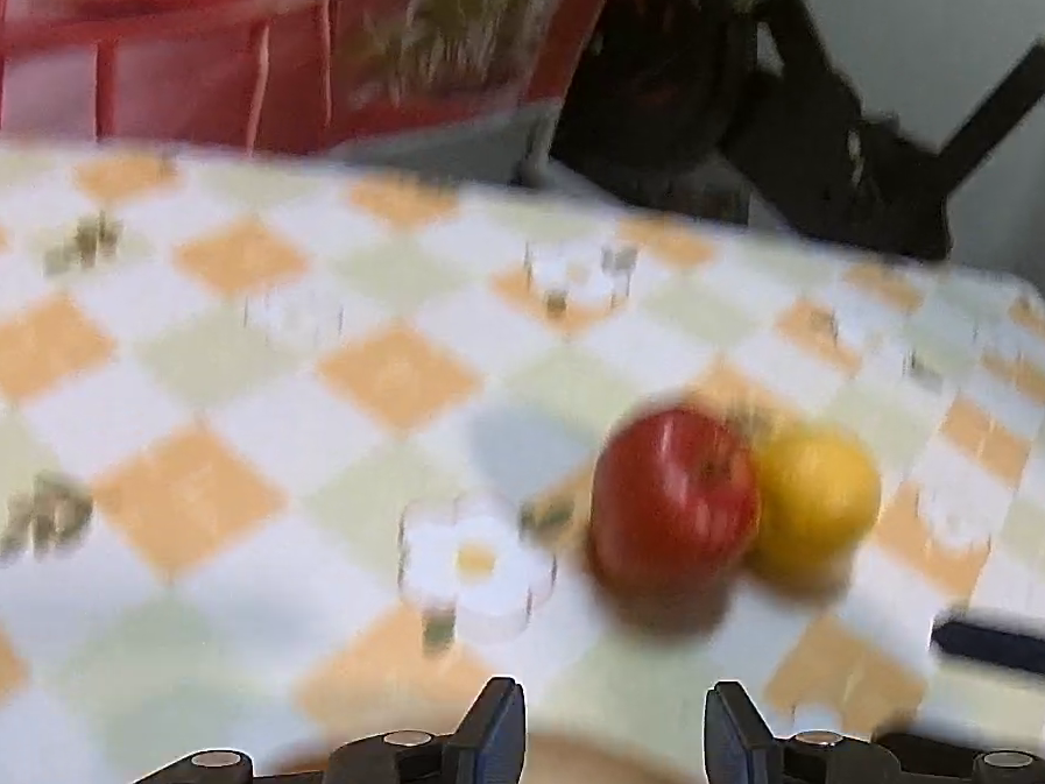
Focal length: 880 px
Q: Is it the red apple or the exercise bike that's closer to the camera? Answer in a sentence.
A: The red apple is closer to the camera.
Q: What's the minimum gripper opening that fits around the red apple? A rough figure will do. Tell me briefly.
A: The red apple: about 5 centimetres.
